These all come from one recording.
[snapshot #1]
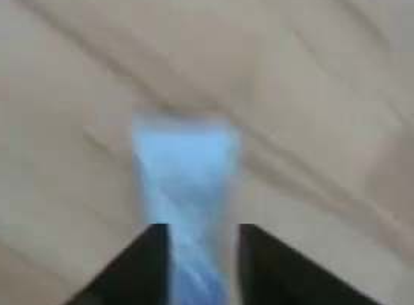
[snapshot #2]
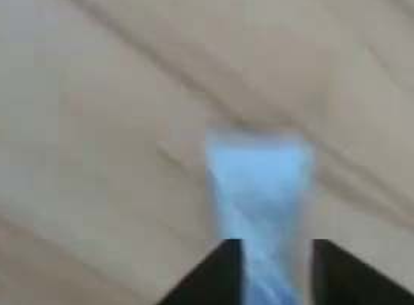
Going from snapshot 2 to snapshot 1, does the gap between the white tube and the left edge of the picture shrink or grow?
shrink
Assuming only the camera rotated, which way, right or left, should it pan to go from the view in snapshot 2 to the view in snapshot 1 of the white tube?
right
